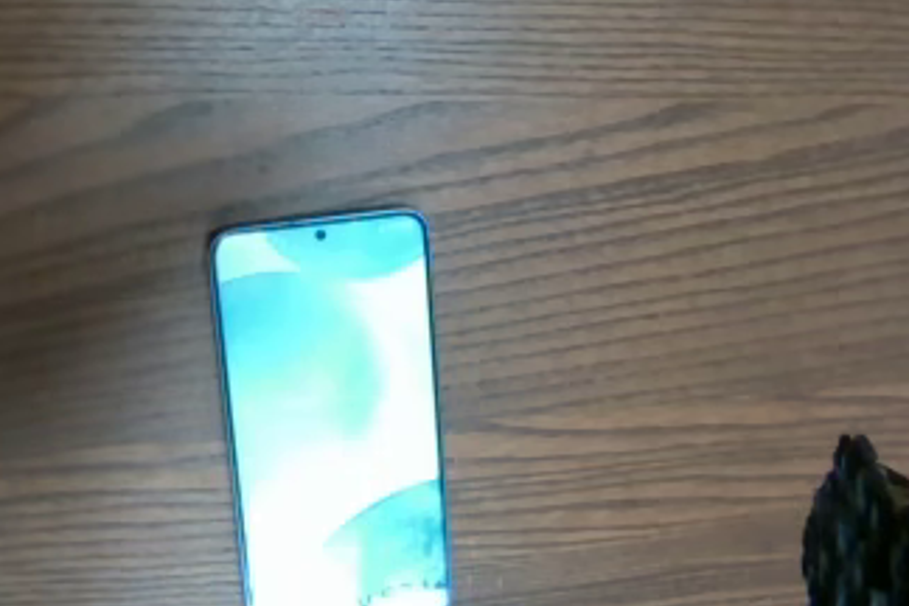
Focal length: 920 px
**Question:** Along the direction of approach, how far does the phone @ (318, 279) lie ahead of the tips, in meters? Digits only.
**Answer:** 0.192

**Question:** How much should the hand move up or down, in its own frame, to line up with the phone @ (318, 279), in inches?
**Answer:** down: 3.7

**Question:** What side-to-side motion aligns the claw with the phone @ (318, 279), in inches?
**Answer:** left: 1.0

